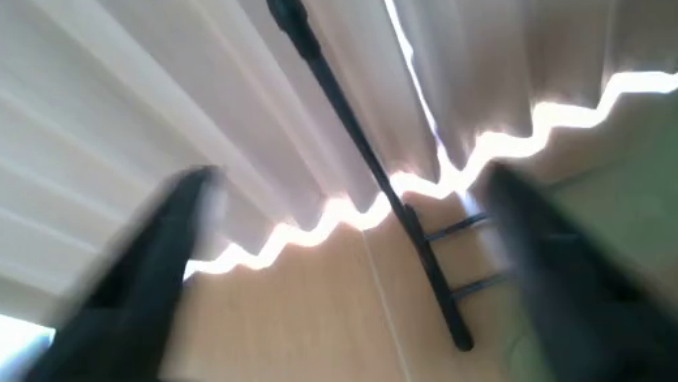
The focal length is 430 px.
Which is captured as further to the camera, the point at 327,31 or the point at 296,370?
the point at 296,370

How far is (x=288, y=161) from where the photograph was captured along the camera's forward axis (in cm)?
104.0

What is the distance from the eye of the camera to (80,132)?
0.81 m

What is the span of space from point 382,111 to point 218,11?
424mm

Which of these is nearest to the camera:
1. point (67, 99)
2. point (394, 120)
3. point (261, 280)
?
point (67, 99)

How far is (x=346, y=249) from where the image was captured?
49.29 inches

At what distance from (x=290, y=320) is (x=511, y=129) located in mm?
801

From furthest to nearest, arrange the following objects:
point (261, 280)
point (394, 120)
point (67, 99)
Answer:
point (261, 280), point (394, 120), point (67, 99)

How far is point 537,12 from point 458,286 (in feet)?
2.11

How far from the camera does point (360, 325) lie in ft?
3.72

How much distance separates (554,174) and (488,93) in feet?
1.03

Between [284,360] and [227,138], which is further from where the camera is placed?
[284,360]

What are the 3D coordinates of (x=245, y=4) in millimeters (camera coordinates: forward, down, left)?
(693, -307, 155)

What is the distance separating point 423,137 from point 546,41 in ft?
1.07

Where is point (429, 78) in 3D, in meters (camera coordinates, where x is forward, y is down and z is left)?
(0.900, -0.234, -0.186)

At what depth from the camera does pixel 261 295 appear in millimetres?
1288

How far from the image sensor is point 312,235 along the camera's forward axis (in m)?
1.30

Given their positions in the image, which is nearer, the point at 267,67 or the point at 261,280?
the point at 267,67

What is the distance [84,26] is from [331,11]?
0.41 m

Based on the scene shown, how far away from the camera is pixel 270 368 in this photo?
1.17m

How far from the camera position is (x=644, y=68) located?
1.05m

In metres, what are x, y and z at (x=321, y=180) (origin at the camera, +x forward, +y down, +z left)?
(1.164, -0.028, 0.051)

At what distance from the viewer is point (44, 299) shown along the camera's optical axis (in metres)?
1.25
